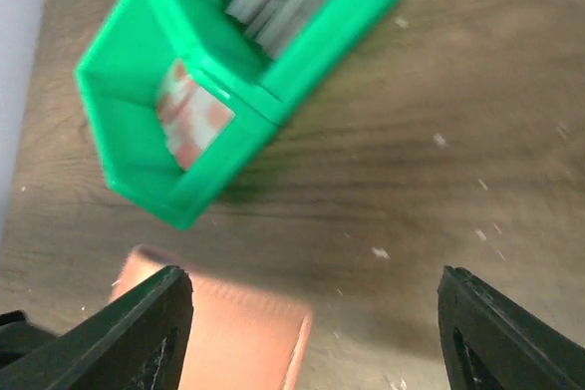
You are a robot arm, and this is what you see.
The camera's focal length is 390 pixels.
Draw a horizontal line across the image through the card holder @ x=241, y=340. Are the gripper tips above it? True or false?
True.
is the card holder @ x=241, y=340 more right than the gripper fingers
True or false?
False
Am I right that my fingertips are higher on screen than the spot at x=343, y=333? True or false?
True.
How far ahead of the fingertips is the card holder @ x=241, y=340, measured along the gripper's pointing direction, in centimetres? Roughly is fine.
5 centimetres.
